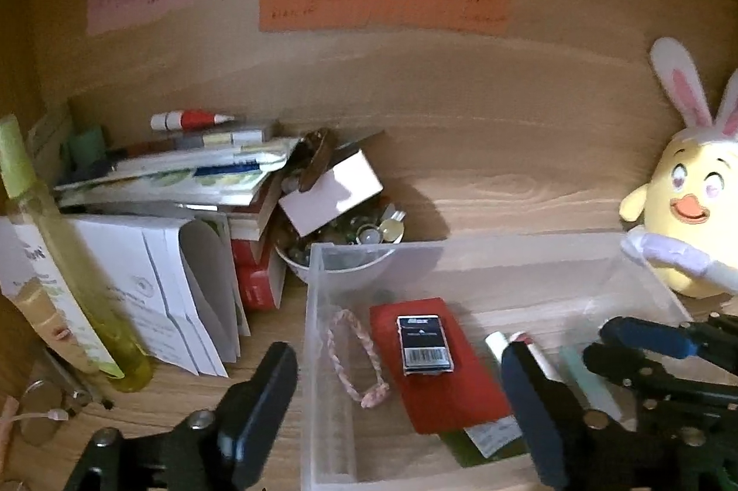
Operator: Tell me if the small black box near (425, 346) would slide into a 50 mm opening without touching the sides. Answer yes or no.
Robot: yes
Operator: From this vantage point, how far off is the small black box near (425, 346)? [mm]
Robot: about 207 mm
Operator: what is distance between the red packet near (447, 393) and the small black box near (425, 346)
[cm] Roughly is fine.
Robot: about 3 cm
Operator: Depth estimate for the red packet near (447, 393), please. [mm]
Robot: about 182 mm
